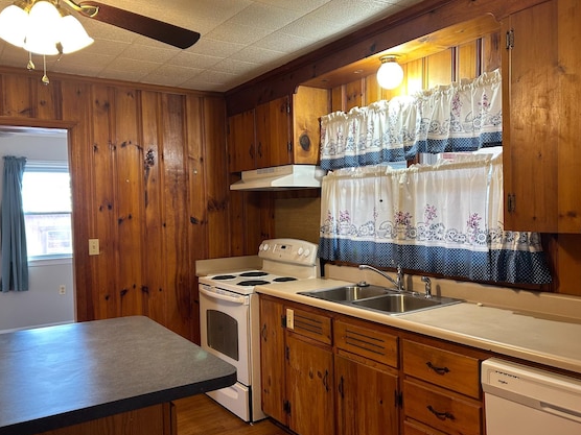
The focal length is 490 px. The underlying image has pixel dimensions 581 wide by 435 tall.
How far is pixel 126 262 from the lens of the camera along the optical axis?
12.1 feet

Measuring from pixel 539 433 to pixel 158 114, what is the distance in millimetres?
3282

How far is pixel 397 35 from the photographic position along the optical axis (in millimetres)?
2502

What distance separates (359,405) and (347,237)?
1141mm

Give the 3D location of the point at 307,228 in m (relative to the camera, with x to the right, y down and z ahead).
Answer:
(0.13, 0.09, 3.70)

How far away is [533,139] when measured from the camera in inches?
73.8

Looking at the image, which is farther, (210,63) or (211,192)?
(211,192)

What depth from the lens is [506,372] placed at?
1641 mm

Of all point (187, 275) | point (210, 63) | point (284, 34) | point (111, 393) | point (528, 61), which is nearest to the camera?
point (111, 393)

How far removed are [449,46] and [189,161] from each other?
2224 mm

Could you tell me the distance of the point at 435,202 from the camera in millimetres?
2598

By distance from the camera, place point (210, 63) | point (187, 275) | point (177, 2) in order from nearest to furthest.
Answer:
point (177, 2) → point (210, 63) → point (187, 275)

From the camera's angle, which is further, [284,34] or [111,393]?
[284,34]

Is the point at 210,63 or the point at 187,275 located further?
the point at 187,275

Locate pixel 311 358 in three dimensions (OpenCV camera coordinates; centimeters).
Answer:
(12, 78, 269)

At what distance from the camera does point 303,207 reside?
375 cm

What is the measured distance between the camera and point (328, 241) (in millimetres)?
3320

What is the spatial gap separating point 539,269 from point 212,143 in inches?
108

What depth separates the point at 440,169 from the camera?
2551 mm

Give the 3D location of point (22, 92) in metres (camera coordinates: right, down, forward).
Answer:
(-1.80, -0.84, 3.31)

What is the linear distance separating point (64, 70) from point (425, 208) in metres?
2.56

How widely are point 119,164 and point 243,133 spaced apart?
3.17ft

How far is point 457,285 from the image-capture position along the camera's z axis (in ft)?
8.30
